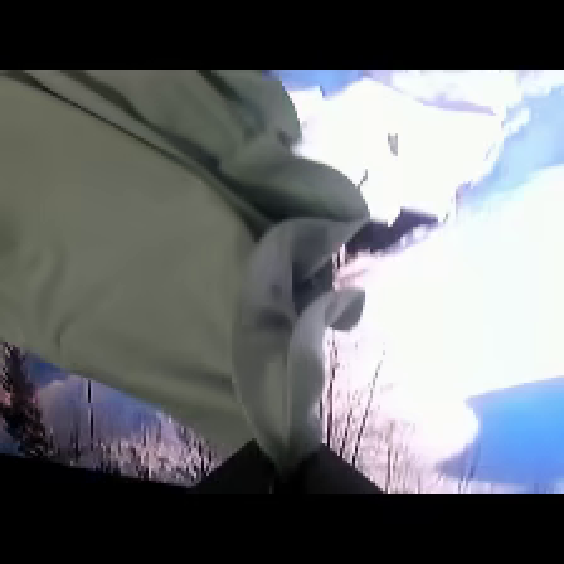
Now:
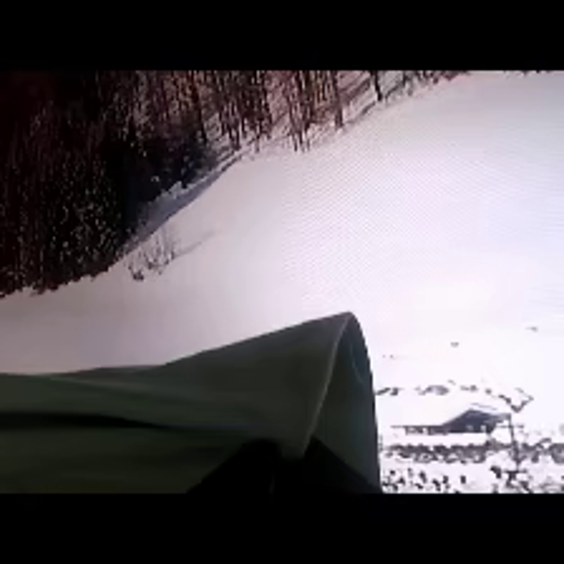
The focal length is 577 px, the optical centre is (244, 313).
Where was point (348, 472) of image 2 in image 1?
on the gripper
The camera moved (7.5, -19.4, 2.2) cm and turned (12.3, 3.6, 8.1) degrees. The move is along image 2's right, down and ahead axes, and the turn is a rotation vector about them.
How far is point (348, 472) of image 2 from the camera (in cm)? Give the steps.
Same point in image 1: it moves with the camera, so can't triangulate
Depth ≈ 12.4 cm
